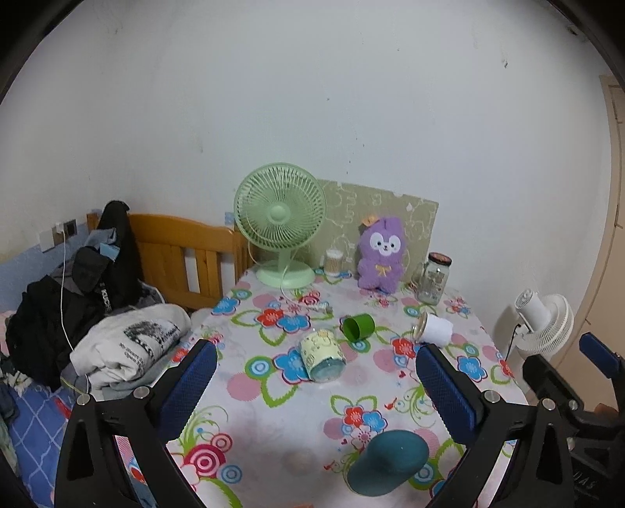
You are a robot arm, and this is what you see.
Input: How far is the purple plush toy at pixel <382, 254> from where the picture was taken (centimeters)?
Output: 65.6 centimeters
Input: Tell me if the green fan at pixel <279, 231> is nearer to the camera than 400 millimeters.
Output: no
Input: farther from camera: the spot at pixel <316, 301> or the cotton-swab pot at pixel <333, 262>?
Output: the cotton-swab pot at pixel <333, 262>
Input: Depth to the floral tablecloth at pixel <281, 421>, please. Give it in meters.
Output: 0.292 meters
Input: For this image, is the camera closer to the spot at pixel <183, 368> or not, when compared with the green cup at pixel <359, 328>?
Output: yes
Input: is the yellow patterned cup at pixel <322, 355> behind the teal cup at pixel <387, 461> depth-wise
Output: yes
